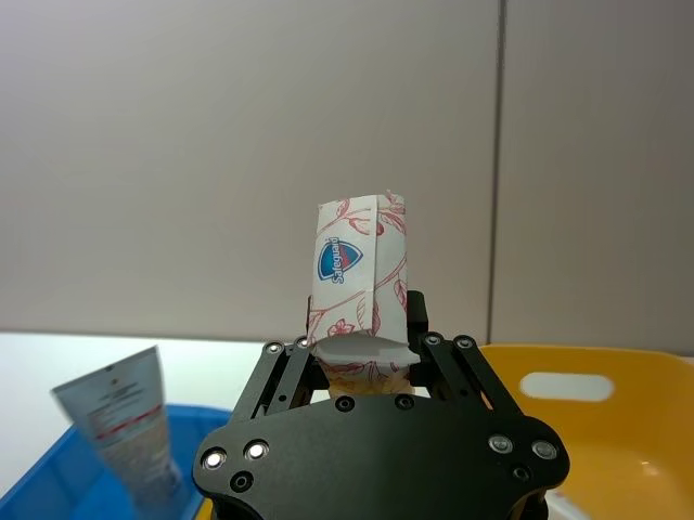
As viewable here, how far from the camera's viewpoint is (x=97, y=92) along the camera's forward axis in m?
0.504

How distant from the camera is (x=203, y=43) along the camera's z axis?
47.0 cm

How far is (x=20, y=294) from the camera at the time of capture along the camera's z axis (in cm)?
65.2

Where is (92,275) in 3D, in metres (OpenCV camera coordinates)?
(-0.370, 0.025, 0.610)

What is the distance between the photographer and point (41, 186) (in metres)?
0.554

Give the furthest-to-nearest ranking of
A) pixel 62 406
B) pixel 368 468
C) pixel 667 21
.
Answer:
pixel 667 21
pixel 62 406
pixel 368 468

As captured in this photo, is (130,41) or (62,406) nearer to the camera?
(62,406)

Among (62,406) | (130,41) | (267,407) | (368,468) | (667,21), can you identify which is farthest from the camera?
(130,41)

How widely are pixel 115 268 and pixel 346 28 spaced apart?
0.448 m

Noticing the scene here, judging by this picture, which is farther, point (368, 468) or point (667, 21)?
point (667, 21)

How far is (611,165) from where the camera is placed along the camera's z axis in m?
0.434

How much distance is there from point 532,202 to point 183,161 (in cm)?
42.0

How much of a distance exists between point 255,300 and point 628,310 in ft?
1.574

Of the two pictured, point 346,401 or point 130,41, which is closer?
point 346,401

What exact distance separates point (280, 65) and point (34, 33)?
0.289m

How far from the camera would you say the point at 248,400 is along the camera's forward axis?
0.134 m

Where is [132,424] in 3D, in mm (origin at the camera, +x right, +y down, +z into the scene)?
(-164, 126, 320)

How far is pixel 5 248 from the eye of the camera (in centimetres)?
61.3

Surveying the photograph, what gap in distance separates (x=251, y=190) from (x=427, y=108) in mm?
236

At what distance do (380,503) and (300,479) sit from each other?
0.063 feet

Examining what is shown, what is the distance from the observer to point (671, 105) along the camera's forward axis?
0.398m

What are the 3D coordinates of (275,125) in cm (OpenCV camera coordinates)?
(-8.5, -15.5, 49.4)

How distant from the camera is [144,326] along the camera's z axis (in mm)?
658
